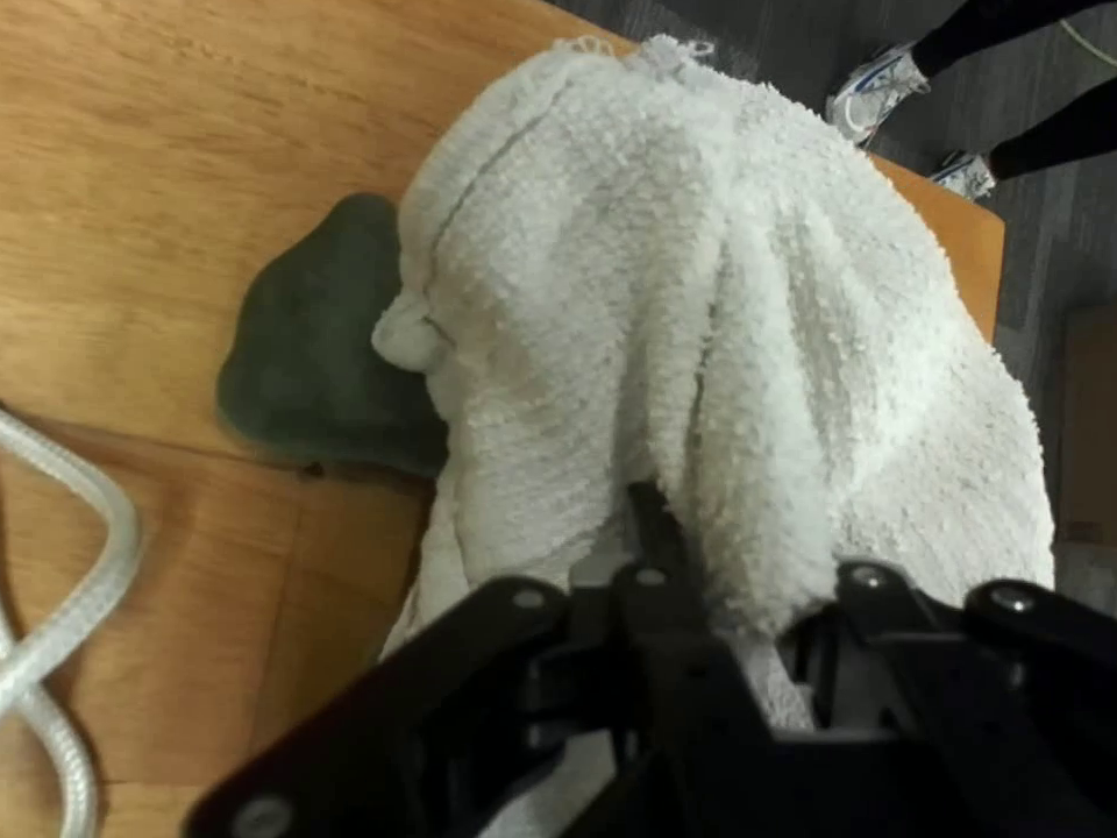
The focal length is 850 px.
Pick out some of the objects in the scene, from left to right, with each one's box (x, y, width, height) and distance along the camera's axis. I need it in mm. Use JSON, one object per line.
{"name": "dark green stone", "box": [216, 193, 231, 284], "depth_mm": 205}
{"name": "white sneaker", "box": [825, 44, 104, 101], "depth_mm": 1377}
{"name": "white sneaker", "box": [931, 151, 66, 50], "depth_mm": 1467}

